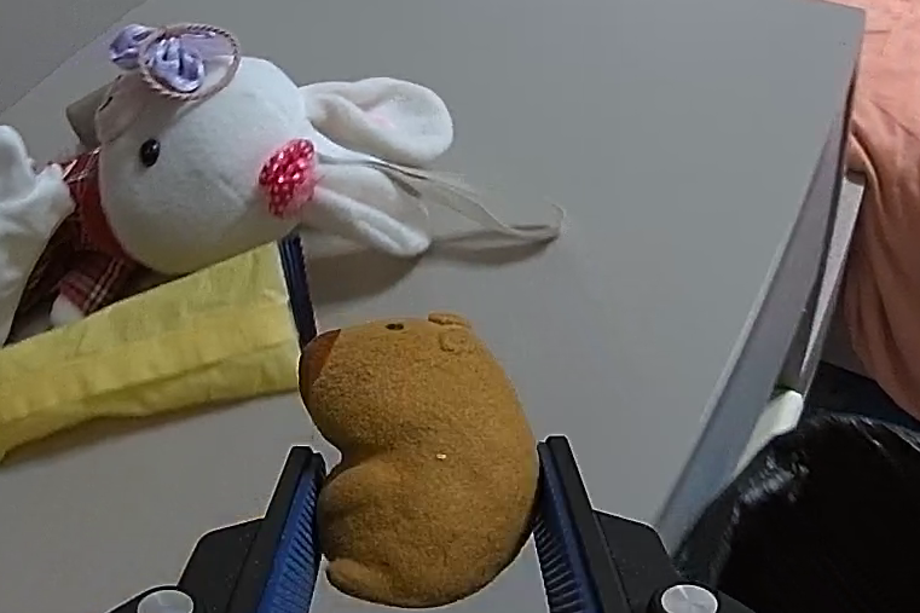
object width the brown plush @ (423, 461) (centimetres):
3.1
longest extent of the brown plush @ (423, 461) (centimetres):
4.5
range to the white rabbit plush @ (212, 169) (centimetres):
23.0
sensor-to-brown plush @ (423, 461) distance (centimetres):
10.4
